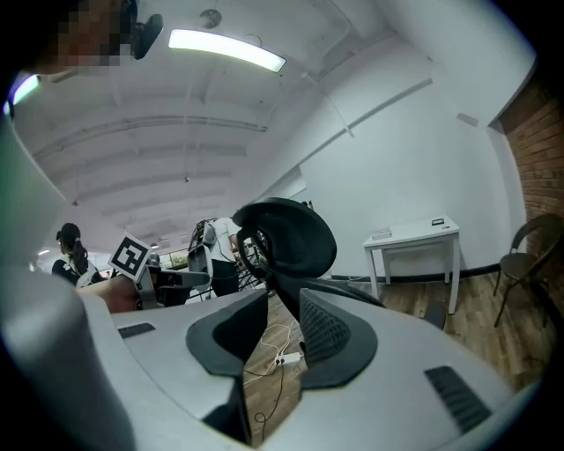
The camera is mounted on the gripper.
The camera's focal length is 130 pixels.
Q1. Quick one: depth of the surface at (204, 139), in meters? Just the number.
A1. 2.629

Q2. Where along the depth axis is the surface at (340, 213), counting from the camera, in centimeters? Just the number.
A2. 188.7

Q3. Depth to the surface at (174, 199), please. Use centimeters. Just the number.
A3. 443.8

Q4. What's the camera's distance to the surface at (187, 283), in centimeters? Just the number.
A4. 19.7

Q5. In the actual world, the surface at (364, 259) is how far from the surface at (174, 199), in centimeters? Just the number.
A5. 632.5

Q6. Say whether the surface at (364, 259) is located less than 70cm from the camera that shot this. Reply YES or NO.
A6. NO

